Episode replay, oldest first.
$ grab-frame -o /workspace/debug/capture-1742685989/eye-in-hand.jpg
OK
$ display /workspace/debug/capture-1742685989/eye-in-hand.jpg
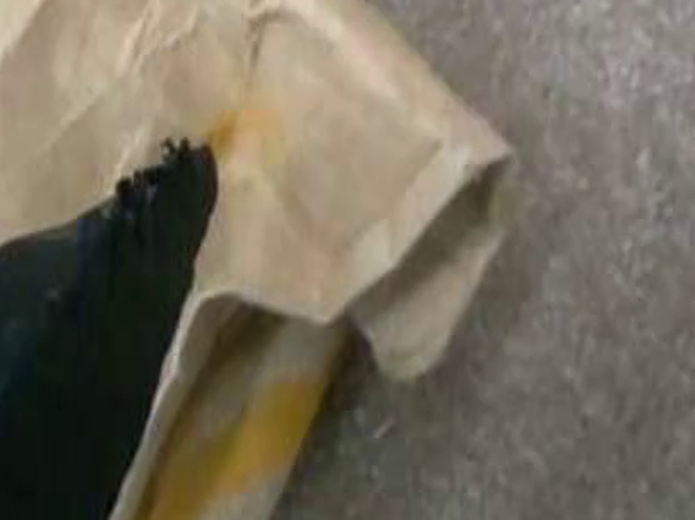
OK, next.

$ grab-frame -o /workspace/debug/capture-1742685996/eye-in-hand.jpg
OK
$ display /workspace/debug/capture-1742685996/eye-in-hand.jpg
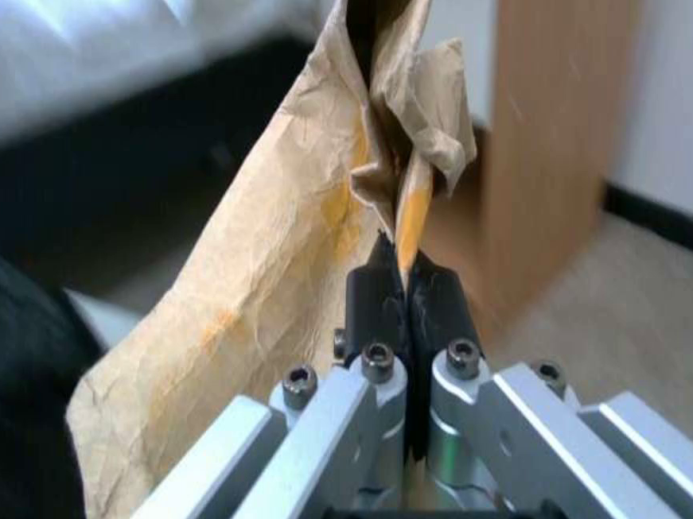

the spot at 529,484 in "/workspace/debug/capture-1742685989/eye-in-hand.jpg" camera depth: 0.17 m.
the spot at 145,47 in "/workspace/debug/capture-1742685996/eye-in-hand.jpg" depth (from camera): 0.58 m.
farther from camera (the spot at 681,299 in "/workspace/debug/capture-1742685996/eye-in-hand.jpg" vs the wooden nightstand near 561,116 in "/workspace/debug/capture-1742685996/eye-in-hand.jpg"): The spot at 681,299 in "/workspace/debug/capture-1742685996/eye-in-hand.jpg".
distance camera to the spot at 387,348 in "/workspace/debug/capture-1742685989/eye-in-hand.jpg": 0.15 m.
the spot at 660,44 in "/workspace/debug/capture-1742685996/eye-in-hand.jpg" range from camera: 0.61 m.
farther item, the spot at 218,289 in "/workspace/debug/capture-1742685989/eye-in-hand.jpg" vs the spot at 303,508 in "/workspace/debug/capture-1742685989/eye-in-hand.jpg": The spot at 303,508 in "/workspace/debug/capture-1742685989/eye-in-hand.jpg".
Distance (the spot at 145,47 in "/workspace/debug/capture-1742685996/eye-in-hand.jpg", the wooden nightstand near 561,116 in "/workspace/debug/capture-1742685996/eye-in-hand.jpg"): 0.61 m.
